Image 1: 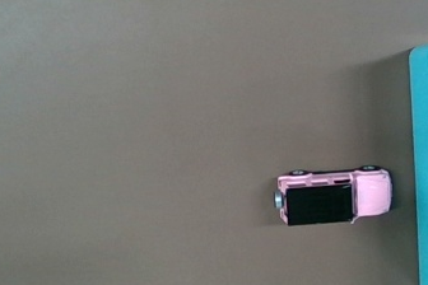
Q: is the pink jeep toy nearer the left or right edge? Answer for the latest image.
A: right
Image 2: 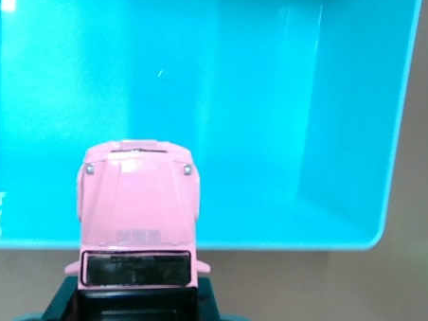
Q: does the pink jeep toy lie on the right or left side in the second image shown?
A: left
